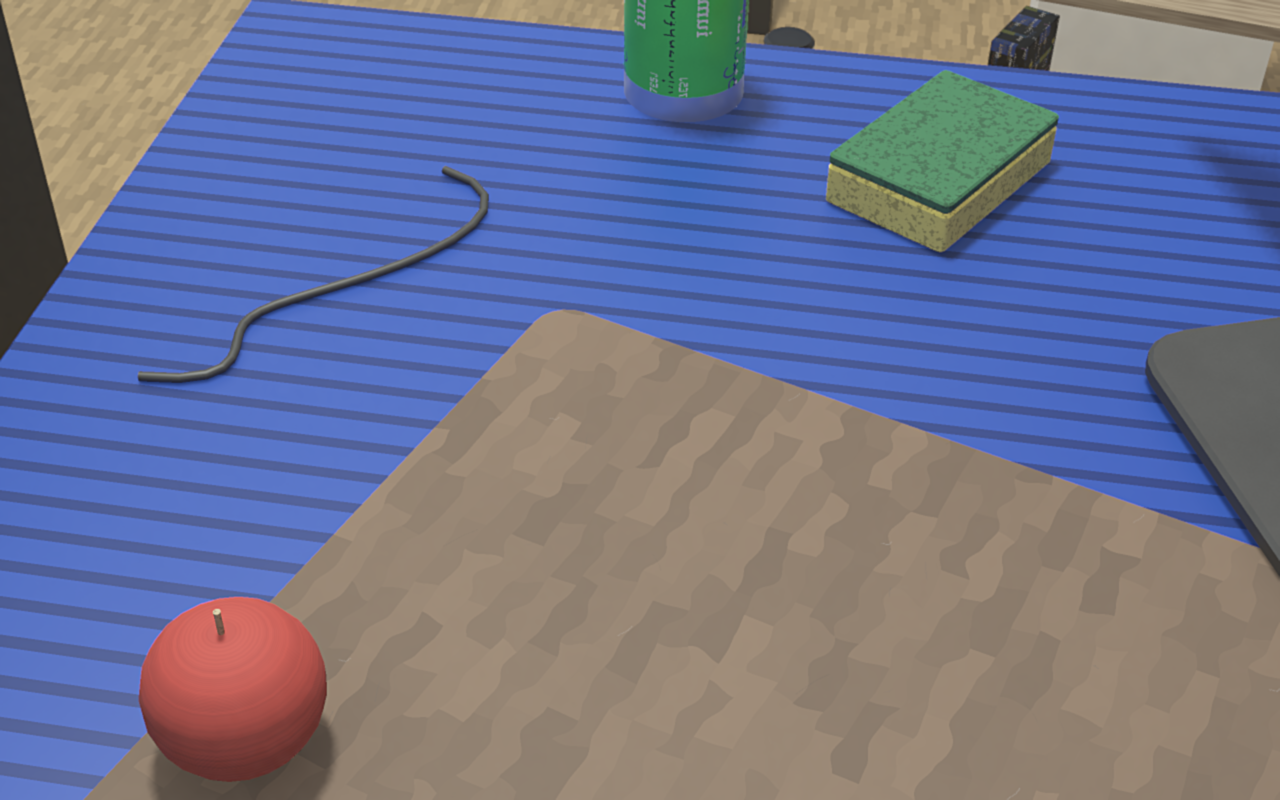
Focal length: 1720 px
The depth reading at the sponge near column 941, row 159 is 84 centimeters.
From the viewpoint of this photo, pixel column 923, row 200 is 82 centimeters away.
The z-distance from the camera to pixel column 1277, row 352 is 76 centimeters.
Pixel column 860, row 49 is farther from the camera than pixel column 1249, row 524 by 198 centimeters.
